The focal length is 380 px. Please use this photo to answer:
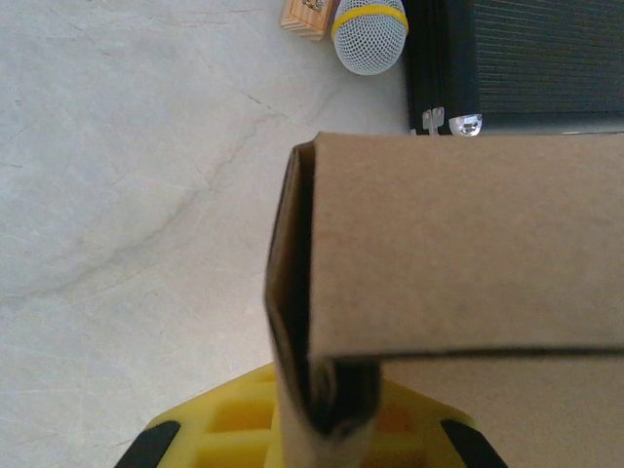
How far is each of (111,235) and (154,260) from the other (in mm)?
29

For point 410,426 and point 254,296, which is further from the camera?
point 254,296

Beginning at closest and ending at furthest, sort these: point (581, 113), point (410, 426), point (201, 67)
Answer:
1. point (410, 426)
2. point (201, 67)
3. point (581, 113)

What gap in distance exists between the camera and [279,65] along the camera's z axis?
26.8cm

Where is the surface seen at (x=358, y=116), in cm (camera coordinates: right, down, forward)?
(4.0, -9.2, 29.7)

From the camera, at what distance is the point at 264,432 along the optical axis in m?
0.061

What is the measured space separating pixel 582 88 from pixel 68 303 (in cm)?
40.5

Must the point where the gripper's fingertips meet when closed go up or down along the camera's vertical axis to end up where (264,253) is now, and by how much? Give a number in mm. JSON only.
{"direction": "up", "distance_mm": 23}

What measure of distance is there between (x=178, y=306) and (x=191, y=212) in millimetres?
62

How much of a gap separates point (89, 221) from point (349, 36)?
7.93 inches

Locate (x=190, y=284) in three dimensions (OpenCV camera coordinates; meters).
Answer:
(-0.076, 0.032, 0.251)

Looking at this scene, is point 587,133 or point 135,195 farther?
point 587,133

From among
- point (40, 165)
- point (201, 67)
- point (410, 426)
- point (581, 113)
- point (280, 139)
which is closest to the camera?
point (410, 426)

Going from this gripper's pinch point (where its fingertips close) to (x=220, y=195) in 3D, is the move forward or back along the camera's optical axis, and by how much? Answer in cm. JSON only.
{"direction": "forward", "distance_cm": 16.3}

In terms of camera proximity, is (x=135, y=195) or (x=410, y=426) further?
(x=135, y=195)

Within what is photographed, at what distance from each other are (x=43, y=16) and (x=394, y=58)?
0.213 metres

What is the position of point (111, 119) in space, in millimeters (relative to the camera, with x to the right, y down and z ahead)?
(-116, -69, 227)

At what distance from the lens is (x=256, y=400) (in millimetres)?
71

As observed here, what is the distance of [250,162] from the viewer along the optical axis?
0.263 meters

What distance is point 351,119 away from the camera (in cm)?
29.4

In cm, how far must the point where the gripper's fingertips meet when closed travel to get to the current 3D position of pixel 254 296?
18.1

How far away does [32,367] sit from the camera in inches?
8.53

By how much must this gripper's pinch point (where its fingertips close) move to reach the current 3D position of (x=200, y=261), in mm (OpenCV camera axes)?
(-71, -18, 160)

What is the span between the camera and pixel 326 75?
0.283 metres

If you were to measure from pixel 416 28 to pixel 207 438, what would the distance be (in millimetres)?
307

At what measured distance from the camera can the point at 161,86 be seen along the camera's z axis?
237 millimetres

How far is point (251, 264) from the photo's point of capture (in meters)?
0.267
